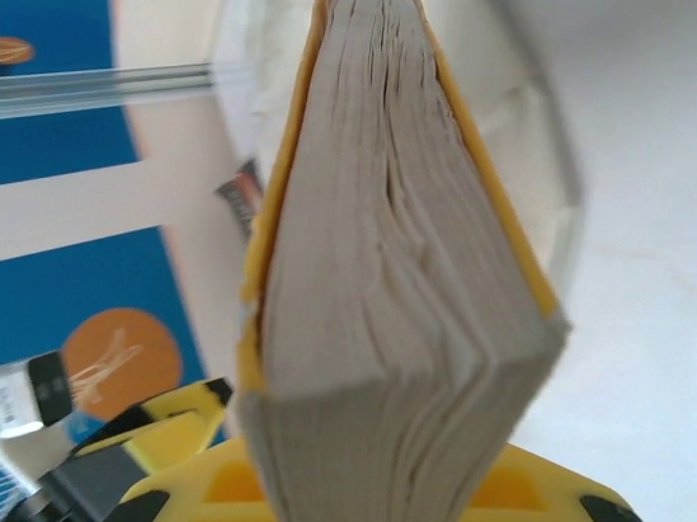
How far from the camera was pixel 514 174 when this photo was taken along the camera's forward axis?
25.7 cm

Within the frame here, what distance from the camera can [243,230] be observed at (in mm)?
823

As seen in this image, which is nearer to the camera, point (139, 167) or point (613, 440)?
point (613, 440)

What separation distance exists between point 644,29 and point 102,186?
2.455 ft

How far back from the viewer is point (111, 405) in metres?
0.702

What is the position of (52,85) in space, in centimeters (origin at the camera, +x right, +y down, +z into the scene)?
(-43.8, -26.0, 74.3)

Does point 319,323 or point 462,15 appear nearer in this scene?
point 319,323

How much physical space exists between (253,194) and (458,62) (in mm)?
448

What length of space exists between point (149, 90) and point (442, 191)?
33.88 inches

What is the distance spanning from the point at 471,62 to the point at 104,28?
604 millimetres

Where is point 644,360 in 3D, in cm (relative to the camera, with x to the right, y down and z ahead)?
(14.6, 4.9, 24.0)

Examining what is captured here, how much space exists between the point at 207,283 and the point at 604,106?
2.184 ft

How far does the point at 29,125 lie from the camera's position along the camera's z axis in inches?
29.19

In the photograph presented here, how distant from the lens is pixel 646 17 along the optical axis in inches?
7.80

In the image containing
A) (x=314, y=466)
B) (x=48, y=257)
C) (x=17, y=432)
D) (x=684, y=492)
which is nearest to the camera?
(x=314, y=466)

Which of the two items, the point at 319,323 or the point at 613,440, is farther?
the point at 613,440

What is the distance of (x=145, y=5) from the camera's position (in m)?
0.658

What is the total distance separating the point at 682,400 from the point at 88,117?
83.4 cm

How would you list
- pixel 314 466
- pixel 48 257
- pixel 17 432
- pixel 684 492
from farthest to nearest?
pixel 48 257
pixel 17 432
pixel 684 492
pixel 314 466

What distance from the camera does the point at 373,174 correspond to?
61mm

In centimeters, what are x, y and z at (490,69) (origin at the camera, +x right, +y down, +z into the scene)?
(7.6, -10.2, 26.2)

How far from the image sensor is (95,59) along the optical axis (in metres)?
0.730

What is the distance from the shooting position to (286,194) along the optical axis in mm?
61
